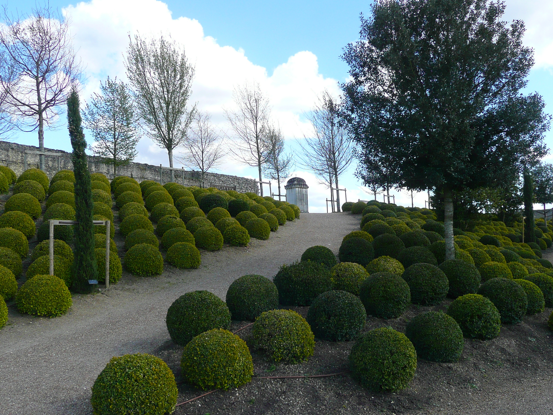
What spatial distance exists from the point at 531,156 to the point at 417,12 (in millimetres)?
4935

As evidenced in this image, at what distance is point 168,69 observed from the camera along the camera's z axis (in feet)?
79.4

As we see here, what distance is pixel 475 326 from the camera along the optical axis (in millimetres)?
6863

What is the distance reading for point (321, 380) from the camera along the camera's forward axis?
16.8 ft

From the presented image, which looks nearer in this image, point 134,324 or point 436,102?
point 134,324

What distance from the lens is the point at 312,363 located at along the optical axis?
214 inches

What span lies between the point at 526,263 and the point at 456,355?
897 cm

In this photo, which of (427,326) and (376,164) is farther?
(376,164)

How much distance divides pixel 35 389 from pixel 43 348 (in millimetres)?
1733

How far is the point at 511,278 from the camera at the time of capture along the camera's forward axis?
33.3 ft

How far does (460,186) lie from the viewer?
11093mm

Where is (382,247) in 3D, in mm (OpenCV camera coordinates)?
(3099, 1168, 11712)

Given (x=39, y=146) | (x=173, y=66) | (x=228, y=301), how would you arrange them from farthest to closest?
(x=173, y=66) → (x=39, y=146) → (x=228, y=301)

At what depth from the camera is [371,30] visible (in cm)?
1104

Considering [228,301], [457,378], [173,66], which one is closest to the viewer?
[457,378]

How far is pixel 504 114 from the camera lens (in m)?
9.89

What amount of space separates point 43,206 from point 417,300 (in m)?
12.9

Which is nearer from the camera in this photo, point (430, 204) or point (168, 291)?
point (168, 291)

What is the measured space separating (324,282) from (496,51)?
746 centimetres

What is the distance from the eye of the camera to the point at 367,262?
10863mm

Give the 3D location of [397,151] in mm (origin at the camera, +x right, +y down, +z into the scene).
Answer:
(3255, -1488, 10756)

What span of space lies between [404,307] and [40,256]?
815 cm

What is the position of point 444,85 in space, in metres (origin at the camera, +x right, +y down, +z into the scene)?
(4.07, -2.93, 9.69)
